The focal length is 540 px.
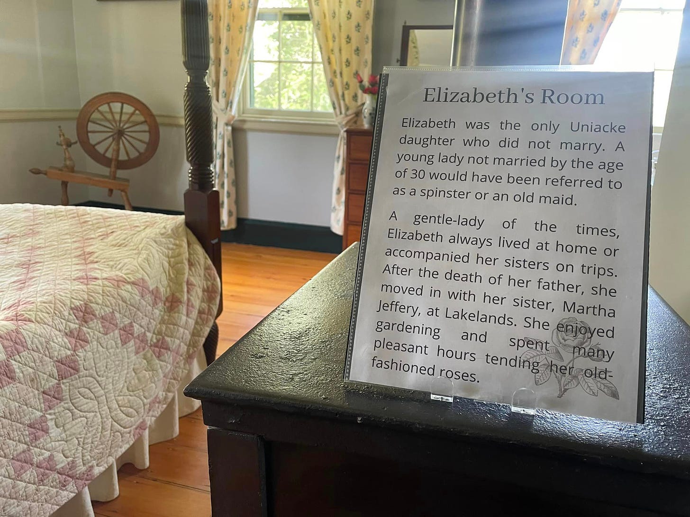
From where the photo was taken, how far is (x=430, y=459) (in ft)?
1.37

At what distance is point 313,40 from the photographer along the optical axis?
3.66 meters

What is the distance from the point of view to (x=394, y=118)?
0.43m

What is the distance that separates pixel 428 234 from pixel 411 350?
9 cm

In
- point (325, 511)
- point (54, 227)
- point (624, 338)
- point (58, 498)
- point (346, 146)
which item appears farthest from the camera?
point (346, 146)

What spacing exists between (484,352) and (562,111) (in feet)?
0.61

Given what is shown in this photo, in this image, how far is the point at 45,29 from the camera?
388 cm

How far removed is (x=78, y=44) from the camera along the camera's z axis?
4.12 meters

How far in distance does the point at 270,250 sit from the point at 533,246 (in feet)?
12.0

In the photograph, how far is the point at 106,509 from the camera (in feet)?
4.78

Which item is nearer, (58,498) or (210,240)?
(58,498)

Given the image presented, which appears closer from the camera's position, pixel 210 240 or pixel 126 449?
pixel 126 449

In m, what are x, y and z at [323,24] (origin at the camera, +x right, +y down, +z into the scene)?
(-0.14, -1.50, 3.47)

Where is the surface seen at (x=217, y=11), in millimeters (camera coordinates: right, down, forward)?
(-856, -1660, 3633)

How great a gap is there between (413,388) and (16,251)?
1482mm

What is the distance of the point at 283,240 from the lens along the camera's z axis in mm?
4027

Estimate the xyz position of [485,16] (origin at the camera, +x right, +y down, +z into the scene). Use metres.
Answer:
(0.14, -0.25, 0.56)

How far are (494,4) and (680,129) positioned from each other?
61cm

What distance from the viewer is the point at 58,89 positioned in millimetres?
4027

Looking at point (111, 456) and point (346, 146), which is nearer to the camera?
point (111, 456)

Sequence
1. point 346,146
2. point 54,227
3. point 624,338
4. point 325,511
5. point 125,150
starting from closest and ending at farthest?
point 624,338 → point 325,511 → point 54,227 → point 346,146 → point 125,150

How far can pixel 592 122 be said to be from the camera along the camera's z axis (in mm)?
389

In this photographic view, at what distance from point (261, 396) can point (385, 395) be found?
10 centimetres
